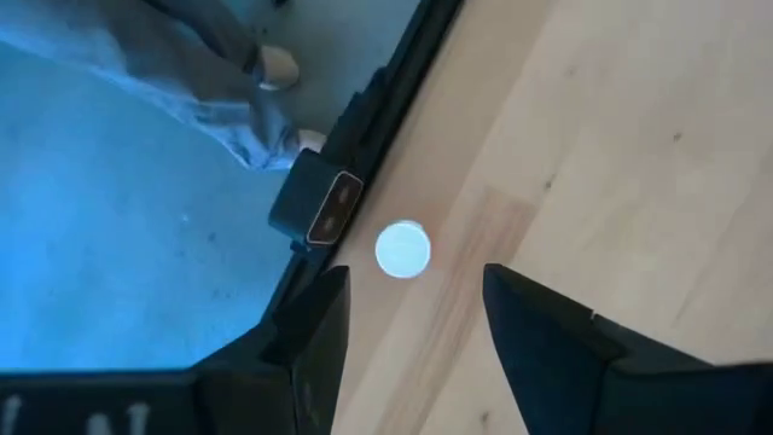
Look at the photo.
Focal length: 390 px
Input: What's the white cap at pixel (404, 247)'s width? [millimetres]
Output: Looks like 26 mm.
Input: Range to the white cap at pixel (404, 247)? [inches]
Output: Close to 7.4 in.
